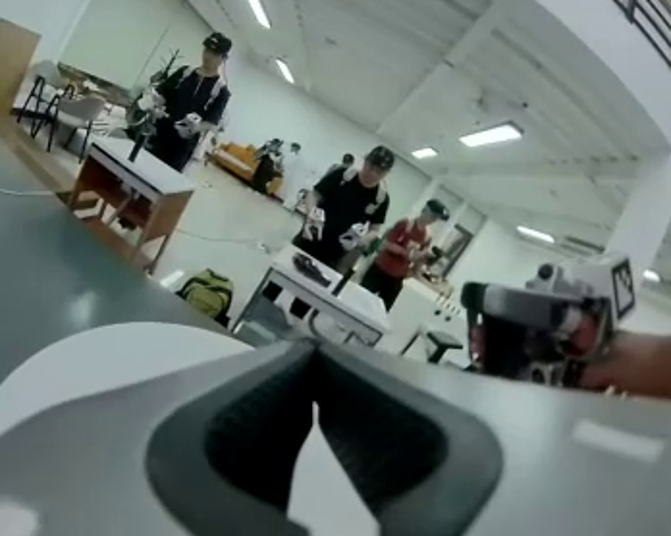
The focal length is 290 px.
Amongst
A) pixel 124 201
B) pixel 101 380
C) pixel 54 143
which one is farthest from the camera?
pixel 54 143

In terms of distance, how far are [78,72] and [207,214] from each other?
8.261 feet

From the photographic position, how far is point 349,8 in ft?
7.063

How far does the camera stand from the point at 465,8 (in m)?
1.471

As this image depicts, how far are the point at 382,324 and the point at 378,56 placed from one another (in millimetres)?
3162

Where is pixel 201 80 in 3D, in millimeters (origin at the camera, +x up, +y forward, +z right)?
(1247, 1562, -910)

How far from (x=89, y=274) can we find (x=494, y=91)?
11.327ft

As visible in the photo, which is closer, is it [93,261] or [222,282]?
[93,261]

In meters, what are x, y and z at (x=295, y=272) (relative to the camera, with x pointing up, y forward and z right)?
(-0.027, 1.432, -0.192)

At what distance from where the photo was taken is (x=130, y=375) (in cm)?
30.3

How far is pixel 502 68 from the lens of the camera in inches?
75.45

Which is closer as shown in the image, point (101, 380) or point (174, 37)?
point (101, 380)

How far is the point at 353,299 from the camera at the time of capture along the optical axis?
62.63 inches

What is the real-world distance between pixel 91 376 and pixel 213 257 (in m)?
2.528

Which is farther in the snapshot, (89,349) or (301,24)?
(301,24)

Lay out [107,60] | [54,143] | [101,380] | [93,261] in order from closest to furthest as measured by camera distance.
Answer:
[101,380]
[93,261]
[54,143]
[107,60]

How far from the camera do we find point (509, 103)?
2361mm

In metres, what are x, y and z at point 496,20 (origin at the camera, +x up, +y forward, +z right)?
(1.496, 1.306, 1.088)

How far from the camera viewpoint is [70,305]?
926mm

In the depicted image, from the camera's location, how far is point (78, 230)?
1.237 meters

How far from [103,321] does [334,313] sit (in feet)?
3.419

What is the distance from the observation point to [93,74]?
2.458m

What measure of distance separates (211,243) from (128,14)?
10.778 feet
